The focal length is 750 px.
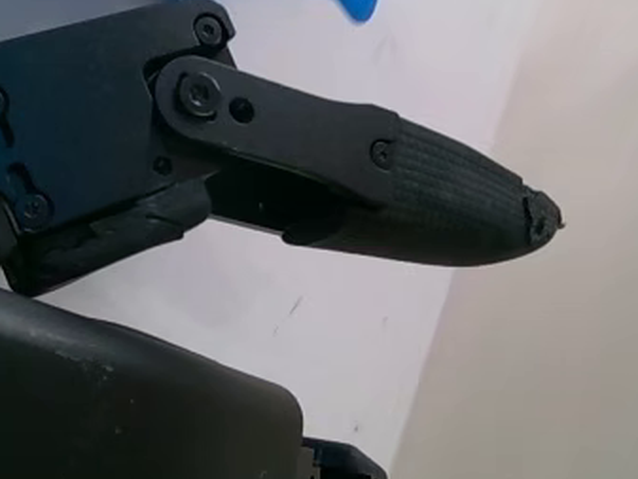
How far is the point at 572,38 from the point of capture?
22.72 inches

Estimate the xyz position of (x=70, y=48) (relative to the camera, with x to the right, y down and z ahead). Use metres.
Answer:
(-0.027, -0.021, 0.077)

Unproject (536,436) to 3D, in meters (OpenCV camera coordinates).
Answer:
(0.145, 0.132, 0.520)

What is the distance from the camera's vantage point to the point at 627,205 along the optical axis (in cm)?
54.0

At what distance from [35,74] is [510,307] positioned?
0.499 meters

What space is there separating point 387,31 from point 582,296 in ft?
0.805

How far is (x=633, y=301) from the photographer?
523mm

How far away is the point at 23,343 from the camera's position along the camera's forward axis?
0.204ft

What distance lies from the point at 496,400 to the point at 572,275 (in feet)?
0.334

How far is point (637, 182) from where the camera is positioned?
542 mm

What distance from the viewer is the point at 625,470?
502 mm

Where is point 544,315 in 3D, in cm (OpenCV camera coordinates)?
(15.5, 5.2, 53.6)

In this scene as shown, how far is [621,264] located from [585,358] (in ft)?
0.230

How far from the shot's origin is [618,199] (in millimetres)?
542

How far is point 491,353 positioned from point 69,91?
1.618ft

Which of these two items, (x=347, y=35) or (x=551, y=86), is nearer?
(x=347, y=35)

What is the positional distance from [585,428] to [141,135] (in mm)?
493

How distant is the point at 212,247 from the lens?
304mm

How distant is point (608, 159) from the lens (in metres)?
0.551

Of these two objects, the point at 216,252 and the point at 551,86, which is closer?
the point at 216,252
